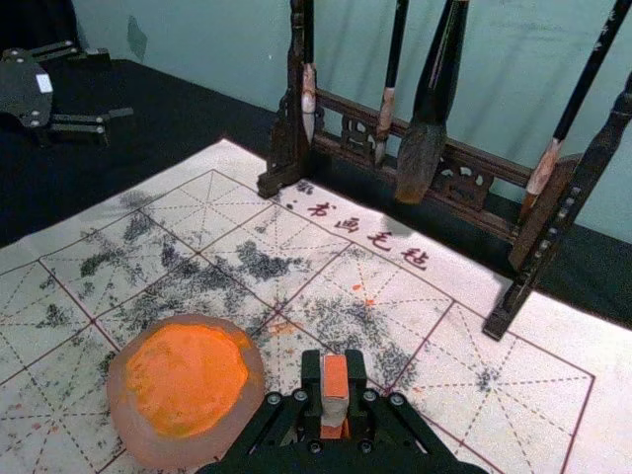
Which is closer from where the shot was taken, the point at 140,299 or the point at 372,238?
the point at 140,299

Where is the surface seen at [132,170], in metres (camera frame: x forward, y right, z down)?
(0.445, -0.208, -0.077)

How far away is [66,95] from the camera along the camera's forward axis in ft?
1.973

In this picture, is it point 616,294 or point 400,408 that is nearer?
point 400,408

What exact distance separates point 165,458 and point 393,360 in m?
0.151

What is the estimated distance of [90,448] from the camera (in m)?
0.227

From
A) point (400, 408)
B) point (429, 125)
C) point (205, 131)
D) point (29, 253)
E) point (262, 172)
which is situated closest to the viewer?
point (400, 408)

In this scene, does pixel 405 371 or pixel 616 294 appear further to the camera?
pixel 616 294

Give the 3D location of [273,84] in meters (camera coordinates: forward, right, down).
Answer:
(0.534, -0.056, -0.211)

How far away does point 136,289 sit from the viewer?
31.5cm

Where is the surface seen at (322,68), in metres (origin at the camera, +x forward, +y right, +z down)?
(0.473, 0.010, -0.206)

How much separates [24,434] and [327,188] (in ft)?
1.031

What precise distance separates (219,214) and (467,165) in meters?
0.232

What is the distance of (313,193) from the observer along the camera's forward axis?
0.411m

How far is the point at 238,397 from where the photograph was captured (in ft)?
0.762

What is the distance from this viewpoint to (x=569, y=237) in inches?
14.14

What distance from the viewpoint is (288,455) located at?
0.097 metres

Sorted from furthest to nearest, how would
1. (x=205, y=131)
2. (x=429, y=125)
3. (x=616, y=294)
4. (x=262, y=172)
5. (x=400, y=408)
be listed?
(x=205, y=131), (x=262, y=172), (x=616, y=294), (x=429, y=125), (x=400, y=408)

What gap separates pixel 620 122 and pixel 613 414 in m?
0.175

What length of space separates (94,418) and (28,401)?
48mm

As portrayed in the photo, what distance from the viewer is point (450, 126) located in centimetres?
40.9

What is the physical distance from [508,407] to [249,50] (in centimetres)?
50.9

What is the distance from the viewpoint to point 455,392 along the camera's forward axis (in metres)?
0.249
